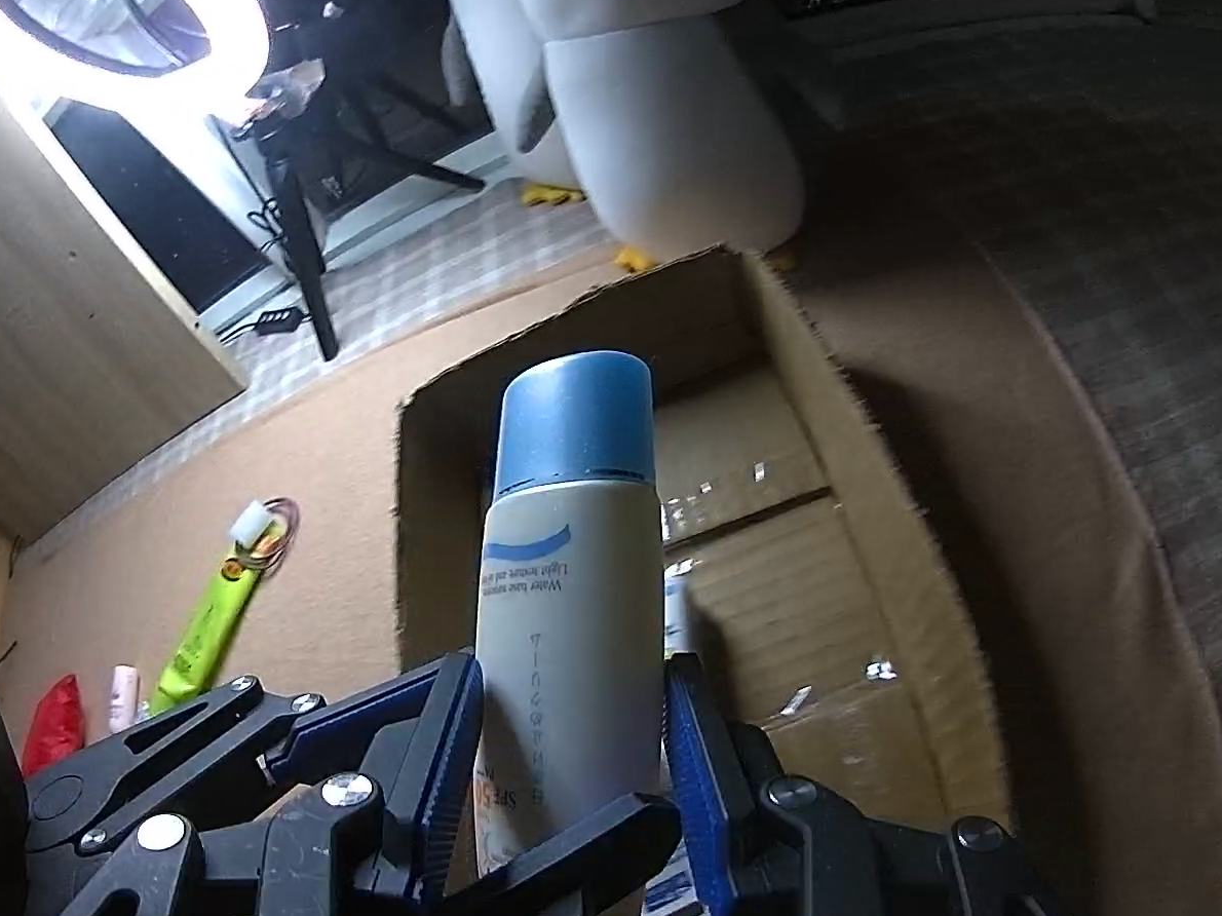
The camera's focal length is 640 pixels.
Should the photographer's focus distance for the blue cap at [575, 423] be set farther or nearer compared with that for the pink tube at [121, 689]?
nearer
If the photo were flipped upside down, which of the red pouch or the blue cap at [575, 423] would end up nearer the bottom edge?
the blue cap
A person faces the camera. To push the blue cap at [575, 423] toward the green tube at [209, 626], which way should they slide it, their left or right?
right
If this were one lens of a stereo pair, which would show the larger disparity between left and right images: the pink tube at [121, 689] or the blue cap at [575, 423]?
the blue cap
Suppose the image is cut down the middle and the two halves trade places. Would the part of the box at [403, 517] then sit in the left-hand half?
no
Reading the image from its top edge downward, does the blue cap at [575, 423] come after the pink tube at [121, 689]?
no
